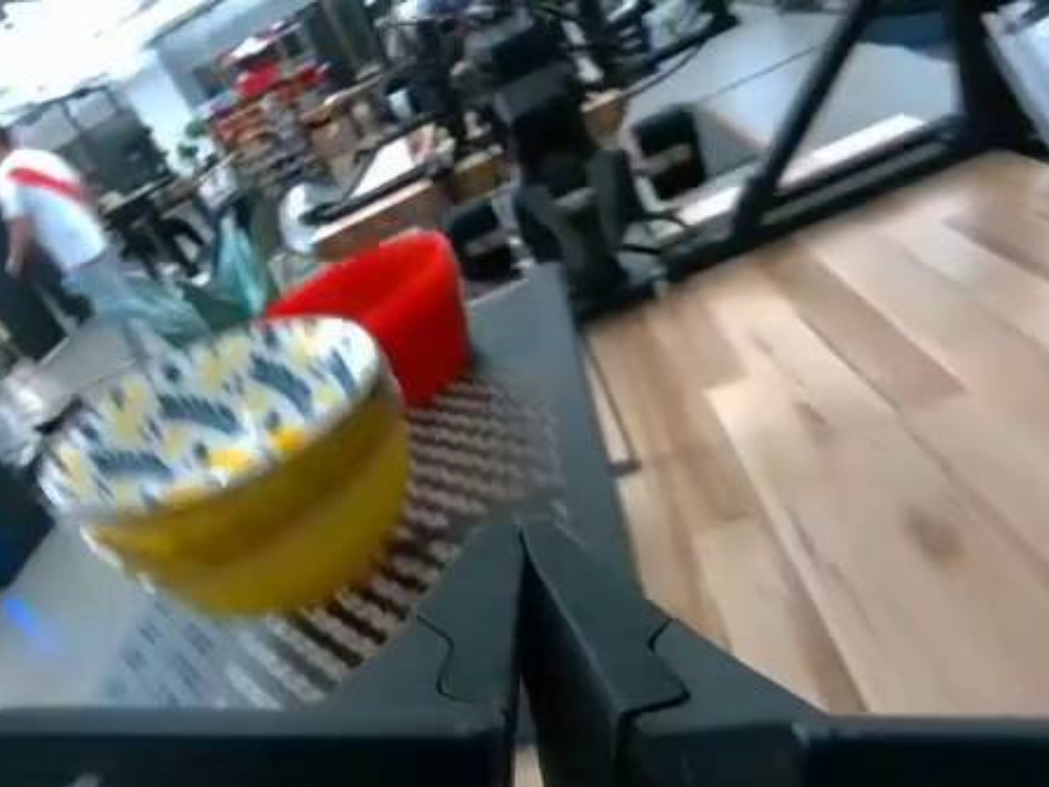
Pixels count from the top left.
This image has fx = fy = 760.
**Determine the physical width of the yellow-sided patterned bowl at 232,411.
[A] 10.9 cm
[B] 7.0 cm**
A

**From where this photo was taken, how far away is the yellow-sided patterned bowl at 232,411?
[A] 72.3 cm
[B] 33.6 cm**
B

